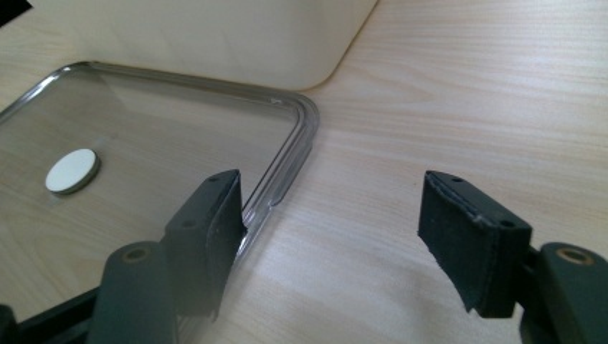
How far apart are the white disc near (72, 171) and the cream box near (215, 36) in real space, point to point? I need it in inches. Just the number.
5.2
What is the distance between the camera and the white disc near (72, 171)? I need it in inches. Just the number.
8.1
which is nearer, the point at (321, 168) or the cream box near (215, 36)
point at (321, 168)
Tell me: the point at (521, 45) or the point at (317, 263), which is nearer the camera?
point at (317, 263)
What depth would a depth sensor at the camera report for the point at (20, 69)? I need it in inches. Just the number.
13.8
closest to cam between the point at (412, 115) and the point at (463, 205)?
point at (463, 205)
